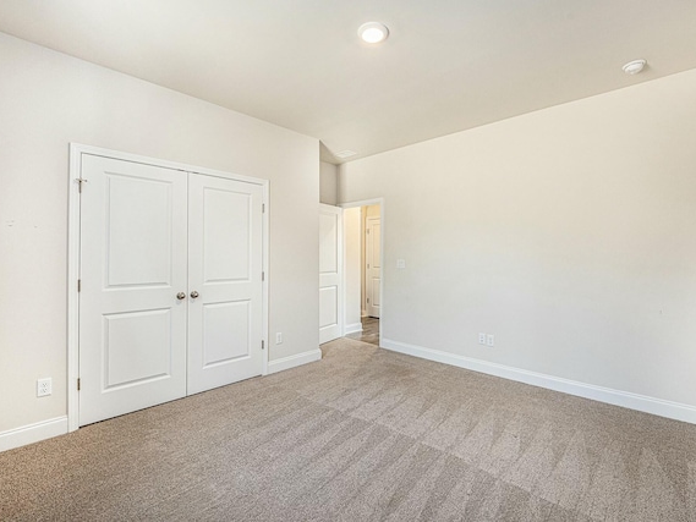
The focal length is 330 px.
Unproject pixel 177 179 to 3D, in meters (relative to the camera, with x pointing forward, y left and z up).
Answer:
(3.04, 1.54, 0.75)

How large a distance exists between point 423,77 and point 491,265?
2.07 metres

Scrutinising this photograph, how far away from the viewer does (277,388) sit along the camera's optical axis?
10.7 feet

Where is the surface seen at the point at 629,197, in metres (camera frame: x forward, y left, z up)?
(2.79, -2.44, 0.55)

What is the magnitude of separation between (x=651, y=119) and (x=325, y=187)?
12.4 ft

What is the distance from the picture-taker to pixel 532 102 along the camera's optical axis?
307 cm

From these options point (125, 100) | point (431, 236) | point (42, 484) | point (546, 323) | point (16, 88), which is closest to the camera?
point (42, 484)

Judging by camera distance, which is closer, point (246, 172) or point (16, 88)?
point (16, 88)

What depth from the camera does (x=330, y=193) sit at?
5.22 metres

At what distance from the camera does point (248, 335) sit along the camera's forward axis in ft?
11.6

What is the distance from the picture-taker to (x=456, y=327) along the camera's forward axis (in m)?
3.90

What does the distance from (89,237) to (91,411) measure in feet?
4.39

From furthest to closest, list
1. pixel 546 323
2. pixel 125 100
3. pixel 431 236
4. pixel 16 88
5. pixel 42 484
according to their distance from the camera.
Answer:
pixel 431 236, pixel 546 323, pixel 125 100, pixel 16 88, pixel 42 484

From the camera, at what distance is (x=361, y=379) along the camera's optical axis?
137 inches

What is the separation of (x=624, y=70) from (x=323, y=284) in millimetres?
3954

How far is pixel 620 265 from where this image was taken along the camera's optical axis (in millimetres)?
2833

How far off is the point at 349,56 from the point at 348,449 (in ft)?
9.14

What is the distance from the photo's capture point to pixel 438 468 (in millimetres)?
2000

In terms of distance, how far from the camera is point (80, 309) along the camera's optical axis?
2.54 meters

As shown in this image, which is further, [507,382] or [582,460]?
[507,382]

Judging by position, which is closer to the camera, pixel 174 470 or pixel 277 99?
pixel 174 470

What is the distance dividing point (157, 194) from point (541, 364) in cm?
398

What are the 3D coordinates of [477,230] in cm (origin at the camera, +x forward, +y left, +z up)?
(374, -149, 35)
